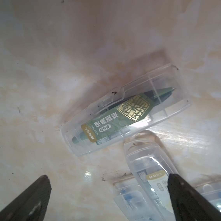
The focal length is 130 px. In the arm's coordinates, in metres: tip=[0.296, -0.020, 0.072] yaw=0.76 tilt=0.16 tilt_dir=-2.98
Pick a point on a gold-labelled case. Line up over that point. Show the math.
Gold-labelled case: pixel (151, 169)
Spot straight below the gripper: (112, 146)
Error right in the image ≈ 0.048 m
Error up in the image ≈ -0.041 m
Image right, in the arm's axes = (cos(yaw), sin(yaw)) = (cos(0.76), sin(0.76)) = (0.725, 0.689)
Image up, in the arm's axes = (-sin(yaw), cos(yaw)) = (-0.689, 0.725)
Move = error right * image right + error up * image up = 0.048 * (0.725, 0.689) + (-0.041) * (-0.689, 0.725) = (0.063, 0.003) m
New position = tip + move = (0.296, -0.020) + (0.063, 0.003) = (0.359, -0.017) m
Distance to move = sqrt(0.063^2 + 0.003^2) = 0.063 m
Lined up already (within 0.02 m)? 0.063 >= 0.02, so no
